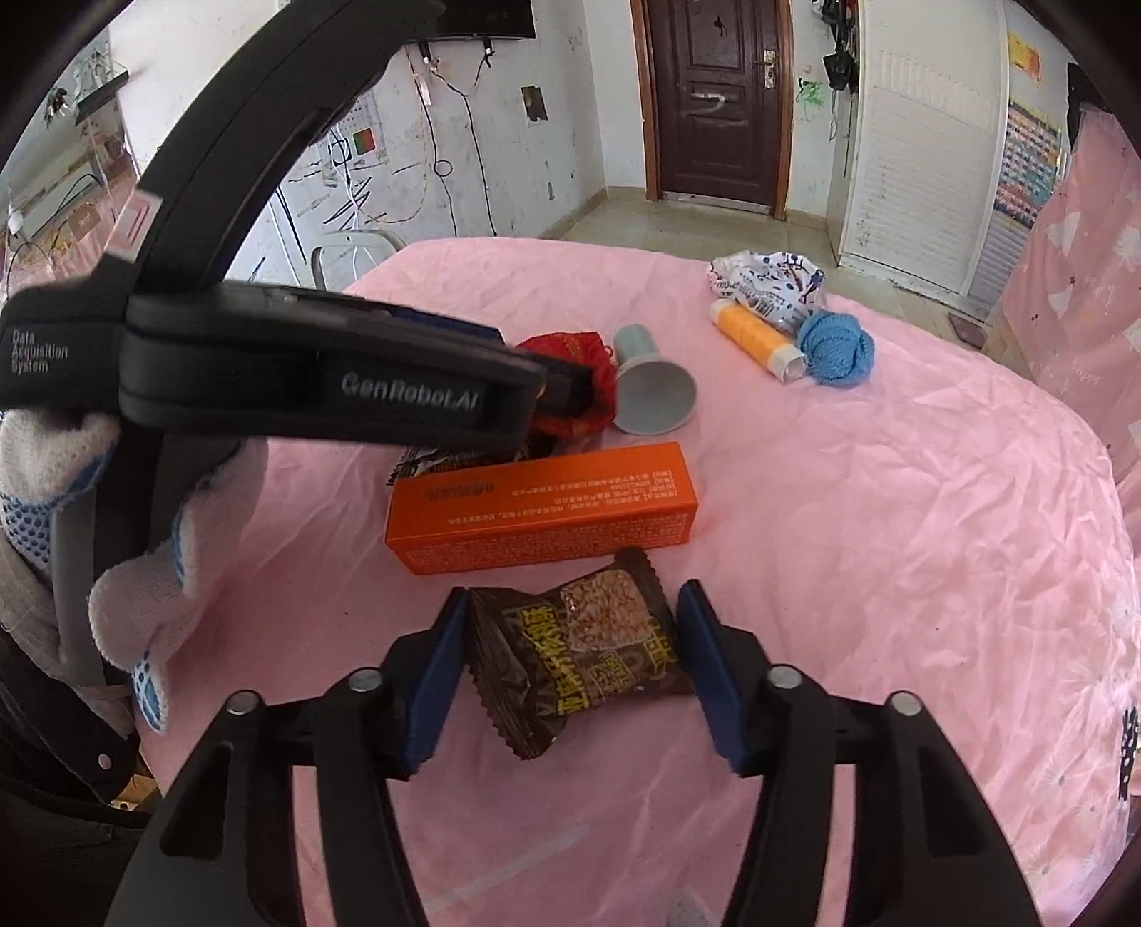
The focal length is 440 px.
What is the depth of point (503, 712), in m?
0.10
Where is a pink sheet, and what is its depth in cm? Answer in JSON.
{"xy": [925, 529], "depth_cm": 12.1}
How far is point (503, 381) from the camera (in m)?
0.08
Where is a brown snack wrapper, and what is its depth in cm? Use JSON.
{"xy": [560, 652], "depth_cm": 10.1}
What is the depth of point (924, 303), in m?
1.50
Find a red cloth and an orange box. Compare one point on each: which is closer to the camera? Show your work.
Red cloth: at (588, 349), depth ≈ 15.0 cm
Orange box: at (572, 506), depth ≈ 11.8 cm
Depths: 11.8 < 15.0
Closer: orange box
